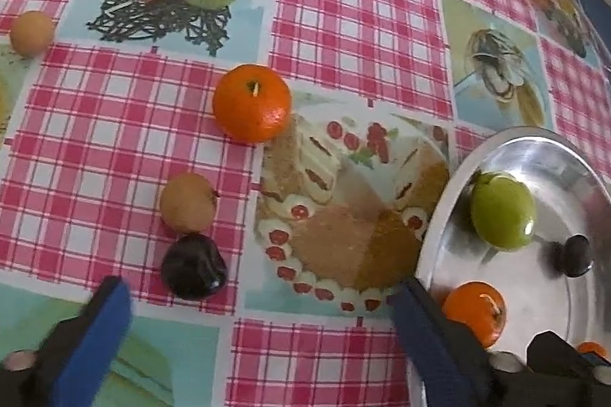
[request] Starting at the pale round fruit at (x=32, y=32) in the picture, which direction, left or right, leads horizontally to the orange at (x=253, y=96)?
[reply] right
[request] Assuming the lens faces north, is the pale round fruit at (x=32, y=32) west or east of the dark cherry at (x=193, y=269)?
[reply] west
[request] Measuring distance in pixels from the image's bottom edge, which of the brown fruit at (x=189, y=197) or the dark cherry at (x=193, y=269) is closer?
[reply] the dark cherry
